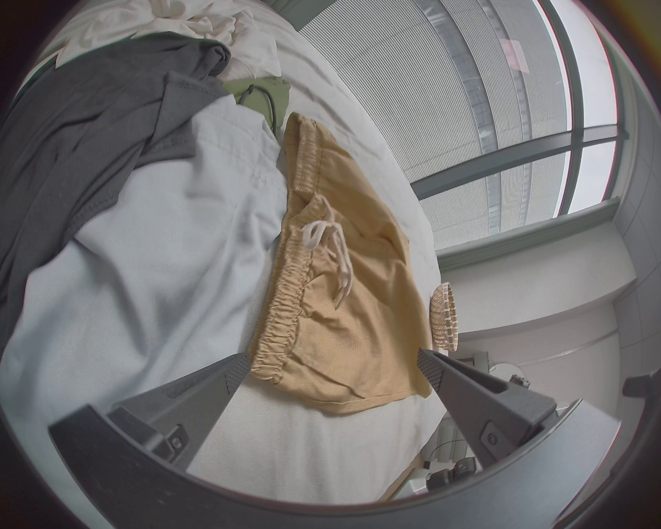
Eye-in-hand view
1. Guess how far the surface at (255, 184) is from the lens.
about 0.135 m
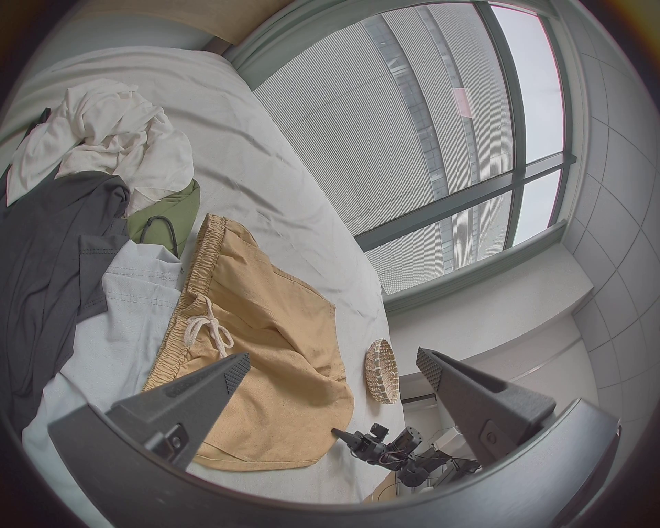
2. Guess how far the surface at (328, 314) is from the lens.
about 0.556 m
